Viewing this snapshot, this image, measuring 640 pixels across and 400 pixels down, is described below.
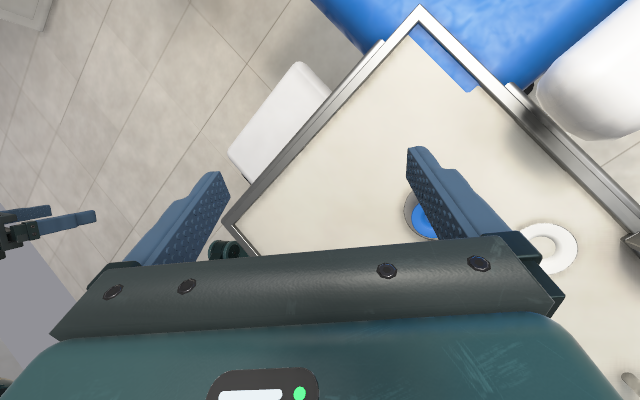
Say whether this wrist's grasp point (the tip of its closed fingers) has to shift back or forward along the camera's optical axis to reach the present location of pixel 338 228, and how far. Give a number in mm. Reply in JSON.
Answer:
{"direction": "forward", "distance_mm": 365}

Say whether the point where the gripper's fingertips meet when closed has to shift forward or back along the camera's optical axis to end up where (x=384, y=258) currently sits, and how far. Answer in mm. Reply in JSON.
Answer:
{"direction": "back", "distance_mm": 90}

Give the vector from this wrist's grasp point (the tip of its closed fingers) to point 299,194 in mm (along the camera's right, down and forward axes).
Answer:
(-39, 4, 378)

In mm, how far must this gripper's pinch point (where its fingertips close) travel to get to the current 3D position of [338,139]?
349

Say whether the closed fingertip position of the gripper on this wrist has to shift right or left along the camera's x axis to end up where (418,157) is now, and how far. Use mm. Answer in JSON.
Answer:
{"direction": "right", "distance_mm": 55}

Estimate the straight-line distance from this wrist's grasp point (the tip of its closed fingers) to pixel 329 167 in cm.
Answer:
35.2

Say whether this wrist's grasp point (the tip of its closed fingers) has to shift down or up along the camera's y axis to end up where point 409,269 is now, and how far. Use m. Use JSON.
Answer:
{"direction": "down", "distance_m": 0.032}

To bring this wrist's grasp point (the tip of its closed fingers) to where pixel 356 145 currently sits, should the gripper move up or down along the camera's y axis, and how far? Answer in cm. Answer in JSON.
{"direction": "up", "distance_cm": 8.8}

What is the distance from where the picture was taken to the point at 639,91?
0.821ft

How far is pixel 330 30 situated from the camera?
1.207m

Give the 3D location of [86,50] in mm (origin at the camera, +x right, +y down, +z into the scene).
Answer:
(-1609, -1030, 1714)

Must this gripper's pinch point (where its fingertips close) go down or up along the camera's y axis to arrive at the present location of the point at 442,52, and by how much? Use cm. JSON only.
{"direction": "up", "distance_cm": 22.4}

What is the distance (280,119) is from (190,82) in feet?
3.494

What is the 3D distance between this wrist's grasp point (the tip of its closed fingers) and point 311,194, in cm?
37.0

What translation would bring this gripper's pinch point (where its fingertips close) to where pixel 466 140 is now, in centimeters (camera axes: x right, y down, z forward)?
(25.0, -8.4, 26.6)

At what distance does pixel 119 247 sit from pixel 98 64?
134.1 centimetres

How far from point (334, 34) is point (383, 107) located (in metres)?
0.989

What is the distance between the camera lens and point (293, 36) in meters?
1.266

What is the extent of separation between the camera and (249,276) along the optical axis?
6.3cm

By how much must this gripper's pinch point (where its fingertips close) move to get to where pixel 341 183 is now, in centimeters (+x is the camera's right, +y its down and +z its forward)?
(4.7, -1.7, 34.6)
